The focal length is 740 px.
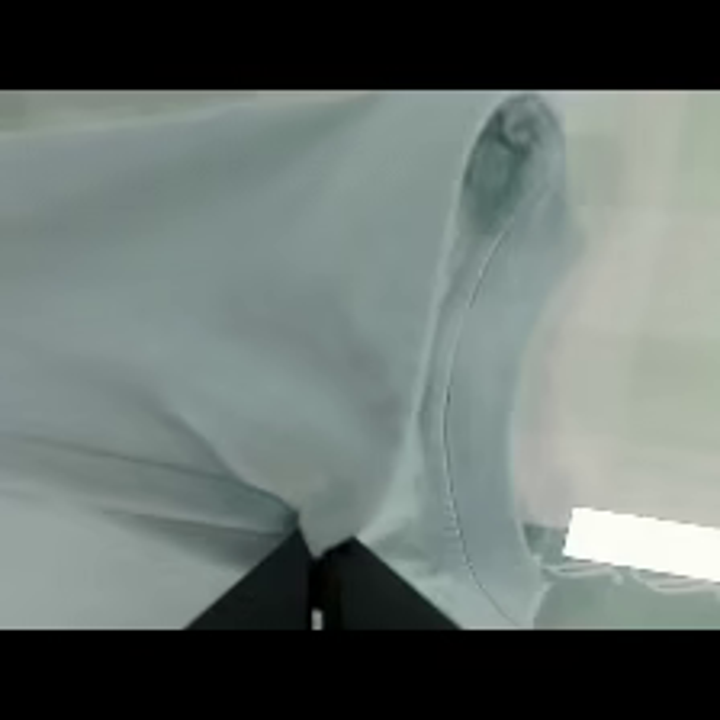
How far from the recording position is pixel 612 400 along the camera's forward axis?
0.259 metres

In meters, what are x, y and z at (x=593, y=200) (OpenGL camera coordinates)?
(0.088, 0.063, -0.232)

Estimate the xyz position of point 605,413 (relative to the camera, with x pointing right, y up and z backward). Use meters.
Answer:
(0.104, -0.005, -0.262)

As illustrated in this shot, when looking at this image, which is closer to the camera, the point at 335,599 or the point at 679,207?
the point at 335,599

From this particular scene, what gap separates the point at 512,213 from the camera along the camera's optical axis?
0.239 metres

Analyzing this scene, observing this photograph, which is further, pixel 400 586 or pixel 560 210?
pixel 560 210

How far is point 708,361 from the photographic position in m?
0.245

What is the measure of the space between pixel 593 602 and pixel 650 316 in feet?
0.412

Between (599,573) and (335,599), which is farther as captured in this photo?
(599,573)

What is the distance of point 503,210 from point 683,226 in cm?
5.5

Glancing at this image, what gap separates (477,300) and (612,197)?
0.171 ft

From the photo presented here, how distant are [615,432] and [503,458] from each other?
4.0 centimetres

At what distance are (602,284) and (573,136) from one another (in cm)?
4.8

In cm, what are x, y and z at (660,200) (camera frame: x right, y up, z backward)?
(10.7, 6.1, -22.8)

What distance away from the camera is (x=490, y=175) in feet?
0.776

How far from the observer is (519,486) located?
0.284 m

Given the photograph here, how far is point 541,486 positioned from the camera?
282mm

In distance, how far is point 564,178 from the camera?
23.0 cm

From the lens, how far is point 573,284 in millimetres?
244

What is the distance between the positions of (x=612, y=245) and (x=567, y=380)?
0.049 m

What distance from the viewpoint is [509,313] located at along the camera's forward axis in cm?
25.4
